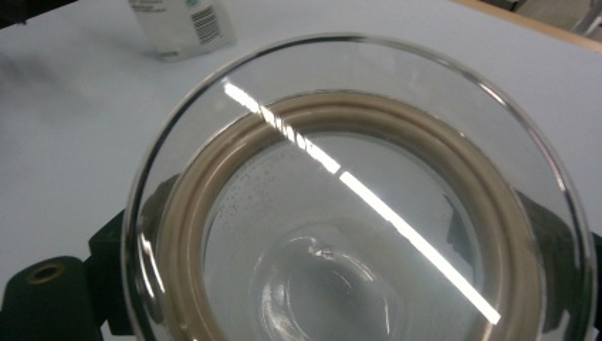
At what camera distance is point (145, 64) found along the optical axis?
31.8 centimetres

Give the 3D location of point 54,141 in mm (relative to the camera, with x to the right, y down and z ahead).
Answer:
(-212, -25, 264)

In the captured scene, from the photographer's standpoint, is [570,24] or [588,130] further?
[570,24]

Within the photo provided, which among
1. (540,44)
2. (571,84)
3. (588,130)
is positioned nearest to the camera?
(588,130)

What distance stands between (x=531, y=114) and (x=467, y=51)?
0.090 m

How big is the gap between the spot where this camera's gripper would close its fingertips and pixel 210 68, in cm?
24.4

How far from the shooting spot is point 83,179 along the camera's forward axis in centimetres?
24.0

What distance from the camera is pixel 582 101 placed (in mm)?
257

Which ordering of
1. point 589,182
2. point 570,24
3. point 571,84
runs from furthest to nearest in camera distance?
point 570,24 → point 571,84 → point 589,182

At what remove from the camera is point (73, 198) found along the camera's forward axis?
0.231m

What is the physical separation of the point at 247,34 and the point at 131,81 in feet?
0.425

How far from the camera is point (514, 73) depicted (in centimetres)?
28.1

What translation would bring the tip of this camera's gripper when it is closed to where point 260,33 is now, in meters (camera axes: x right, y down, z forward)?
(-0.052, -0.156, 0.225)

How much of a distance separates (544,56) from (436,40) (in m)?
0.099

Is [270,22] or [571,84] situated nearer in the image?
[571,84]

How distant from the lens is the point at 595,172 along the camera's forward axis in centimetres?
21.9

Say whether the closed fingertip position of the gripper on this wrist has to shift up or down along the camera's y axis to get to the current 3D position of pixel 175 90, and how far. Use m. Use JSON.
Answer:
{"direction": "up", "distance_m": 0.083}

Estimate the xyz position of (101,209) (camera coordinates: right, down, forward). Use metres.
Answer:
(-0.146, 0.029, 0.225)

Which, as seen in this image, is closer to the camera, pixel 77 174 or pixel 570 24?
pixel 77 174

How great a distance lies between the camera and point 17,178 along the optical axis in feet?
0.802

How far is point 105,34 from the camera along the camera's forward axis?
0.353 metres

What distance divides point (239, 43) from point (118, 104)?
135 millimetres

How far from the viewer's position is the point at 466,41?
0.311m

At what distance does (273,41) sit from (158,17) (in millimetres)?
111

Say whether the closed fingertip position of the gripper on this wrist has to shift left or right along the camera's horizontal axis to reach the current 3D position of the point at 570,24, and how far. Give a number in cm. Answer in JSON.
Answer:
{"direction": "right", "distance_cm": 117.0}

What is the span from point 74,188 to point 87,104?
0.096 m

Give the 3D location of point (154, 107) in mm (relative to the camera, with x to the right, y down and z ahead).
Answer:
(-134, -57, 282)
